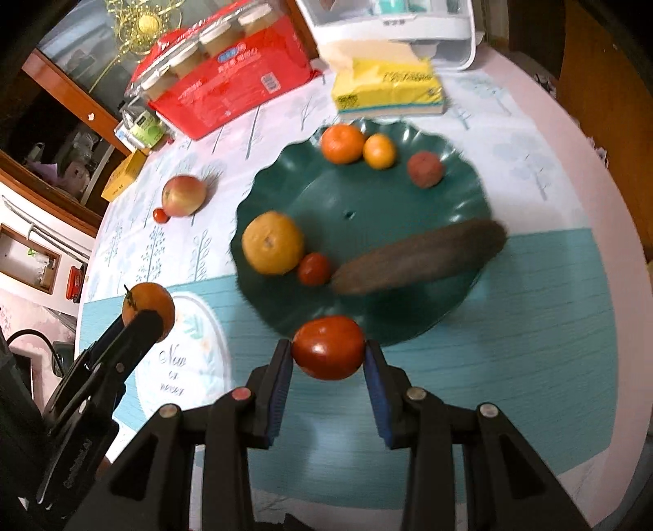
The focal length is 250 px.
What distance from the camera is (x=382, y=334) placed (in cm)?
16.9

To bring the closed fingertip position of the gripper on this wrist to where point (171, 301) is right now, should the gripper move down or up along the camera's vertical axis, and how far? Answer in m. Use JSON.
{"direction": "up", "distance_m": 0.024}

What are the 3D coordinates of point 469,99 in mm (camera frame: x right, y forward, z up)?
(195, 233, 249)

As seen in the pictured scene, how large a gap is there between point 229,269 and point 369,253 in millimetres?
169

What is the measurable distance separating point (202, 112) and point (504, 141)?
19.24 inches

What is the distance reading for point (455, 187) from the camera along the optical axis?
7.56 inches

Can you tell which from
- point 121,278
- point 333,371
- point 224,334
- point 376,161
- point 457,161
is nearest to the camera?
point 333,371

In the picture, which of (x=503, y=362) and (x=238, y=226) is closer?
(x=503, y=362)

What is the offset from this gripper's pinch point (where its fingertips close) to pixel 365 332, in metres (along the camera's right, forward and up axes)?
(0.026, 0.047, 0.000)

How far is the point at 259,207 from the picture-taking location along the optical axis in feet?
0.832

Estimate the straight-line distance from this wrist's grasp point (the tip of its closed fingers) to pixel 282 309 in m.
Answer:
0.089

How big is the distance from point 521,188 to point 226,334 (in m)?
0.341

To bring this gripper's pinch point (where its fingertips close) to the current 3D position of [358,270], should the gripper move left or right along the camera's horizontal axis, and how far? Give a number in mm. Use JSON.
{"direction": "right", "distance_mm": 20}

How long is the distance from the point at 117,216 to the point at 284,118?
526 millimetres

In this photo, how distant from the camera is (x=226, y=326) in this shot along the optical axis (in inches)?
9.59

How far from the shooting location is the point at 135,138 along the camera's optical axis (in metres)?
0.455

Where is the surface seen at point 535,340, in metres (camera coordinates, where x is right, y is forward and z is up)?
(0.169, 0.146, -0.048)

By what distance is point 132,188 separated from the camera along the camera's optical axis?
489 mm

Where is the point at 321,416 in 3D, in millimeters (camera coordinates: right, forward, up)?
(-5, 186, -113)

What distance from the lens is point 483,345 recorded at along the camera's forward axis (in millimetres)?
162

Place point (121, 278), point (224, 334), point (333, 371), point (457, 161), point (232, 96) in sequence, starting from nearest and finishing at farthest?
point (333, 371) < point (457, 161) < point (224, 334) < point (232, 96) < point (121, 278)

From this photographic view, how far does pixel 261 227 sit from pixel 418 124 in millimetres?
225

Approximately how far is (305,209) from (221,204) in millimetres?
138

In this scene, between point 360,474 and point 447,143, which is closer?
point 360,474

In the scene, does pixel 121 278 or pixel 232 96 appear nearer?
pixel 232 96

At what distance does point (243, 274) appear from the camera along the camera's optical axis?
0.735 ft

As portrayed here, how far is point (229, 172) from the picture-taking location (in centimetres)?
32.6
